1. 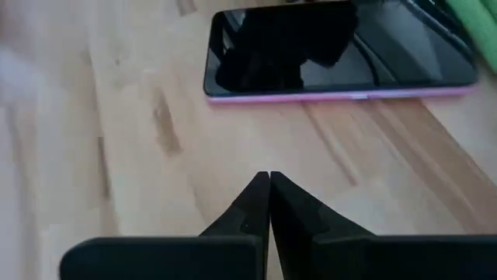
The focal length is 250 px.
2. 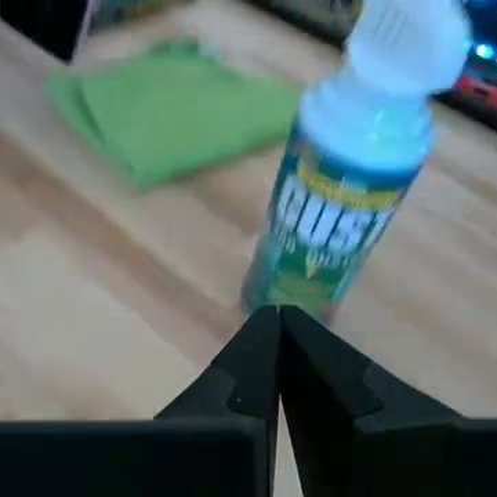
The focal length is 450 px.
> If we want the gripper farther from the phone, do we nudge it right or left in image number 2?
Right.
